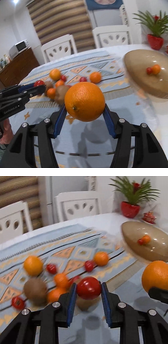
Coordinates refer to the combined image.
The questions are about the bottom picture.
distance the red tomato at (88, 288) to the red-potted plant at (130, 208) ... 72.4 cm
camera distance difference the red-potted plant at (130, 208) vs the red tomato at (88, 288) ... 51.1 cm
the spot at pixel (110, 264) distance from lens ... 29.9 cm
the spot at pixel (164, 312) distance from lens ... 16.8 cm
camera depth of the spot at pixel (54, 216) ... 107.4 cm
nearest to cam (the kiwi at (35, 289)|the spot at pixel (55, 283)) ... the kiwi at (35, 289)
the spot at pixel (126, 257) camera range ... 31.9 cm
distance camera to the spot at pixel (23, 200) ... 120.9 cm
